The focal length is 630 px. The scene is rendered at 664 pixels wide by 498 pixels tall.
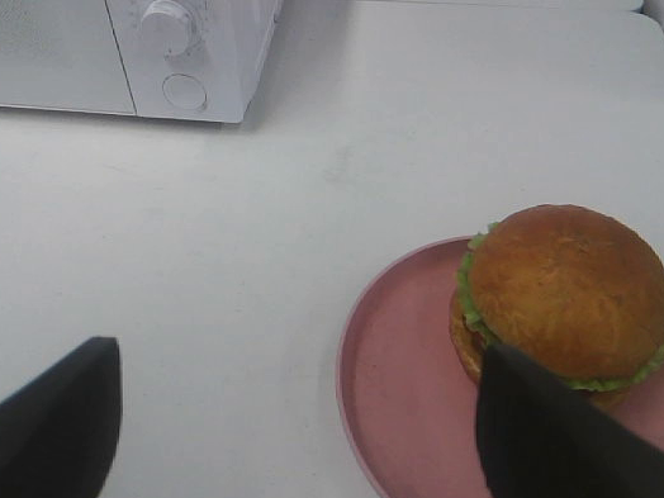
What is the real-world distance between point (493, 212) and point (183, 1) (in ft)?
0.902

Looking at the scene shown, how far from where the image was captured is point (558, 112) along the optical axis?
1.831 ft

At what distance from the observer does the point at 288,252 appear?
0.455m

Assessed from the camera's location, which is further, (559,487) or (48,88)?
(48,88)

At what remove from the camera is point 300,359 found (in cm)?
40.1

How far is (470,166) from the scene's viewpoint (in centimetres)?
51.3

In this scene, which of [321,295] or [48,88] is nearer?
[321,295]

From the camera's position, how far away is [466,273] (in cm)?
37.8

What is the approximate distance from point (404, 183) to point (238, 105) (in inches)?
5.90

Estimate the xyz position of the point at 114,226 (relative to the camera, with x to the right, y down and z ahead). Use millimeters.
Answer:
(-163, -17, 470)

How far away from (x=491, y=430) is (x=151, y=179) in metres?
0.433

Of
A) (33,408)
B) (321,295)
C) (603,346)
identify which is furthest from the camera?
(321,295)

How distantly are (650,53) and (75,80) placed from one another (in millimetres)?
526

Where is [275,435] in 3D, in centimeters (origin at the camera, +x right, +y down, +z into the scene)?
(-3.3, 10.7, 37.0)

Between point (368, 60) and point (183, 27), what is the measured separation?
8.61 inches

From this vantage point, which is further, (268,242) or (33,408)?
(268,242)

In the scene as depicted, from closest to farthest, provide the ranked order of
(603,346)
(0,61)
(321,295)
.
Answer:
(603,346), (321,295), (0,61)

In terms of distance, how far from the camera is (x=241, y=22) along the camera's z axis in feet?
1.577

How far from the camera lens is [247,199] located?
48.9 cm

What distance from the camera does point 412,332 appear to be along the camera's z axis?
40.7 centimetres

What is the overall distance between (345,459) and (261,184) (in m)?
0.227

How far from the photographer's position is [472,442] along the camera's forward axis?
1.198 feet

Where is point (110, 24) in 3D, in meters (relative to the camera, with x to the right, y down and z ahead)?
(-0.166, -0.168, 0.464)
